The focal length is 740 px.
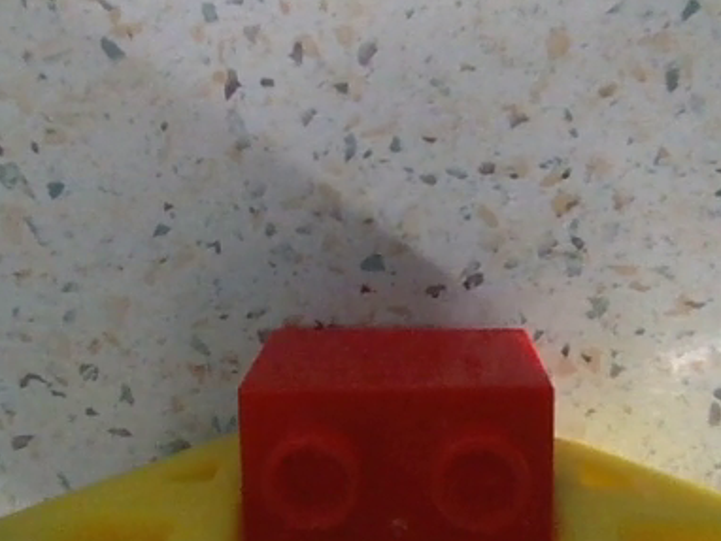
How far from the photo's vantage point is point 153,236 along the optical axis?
3.69 inches

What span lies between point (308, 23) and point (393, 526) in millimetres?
57

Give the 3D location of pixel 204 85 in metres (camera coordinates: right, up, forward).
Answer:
(-0.019, 0.023, 0.089)

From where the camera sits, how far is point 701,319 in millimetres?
91

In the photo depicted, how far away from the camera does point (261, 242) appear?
3.66 inches

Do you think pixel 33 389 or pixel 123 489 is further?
pixel 33 389

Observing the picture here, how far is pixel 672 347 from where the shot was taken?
0.302 feet

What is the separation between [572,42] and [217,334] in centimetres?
5.7

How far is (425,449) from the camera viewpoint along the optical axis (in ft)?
0.247

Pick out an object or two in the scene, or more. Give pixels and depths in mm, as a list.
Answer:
- red lego (395,453): 76 mm

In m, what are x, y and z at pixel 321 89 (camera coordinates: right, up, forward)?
(-0.005, 0.022, 0.088)

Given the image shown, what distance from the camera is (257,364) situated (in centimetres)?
8.3

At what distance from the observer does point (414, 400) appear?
0.075m

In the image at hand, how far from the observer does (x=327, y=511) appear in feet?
0.249

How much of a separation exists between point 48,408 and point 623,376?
7.5 cm
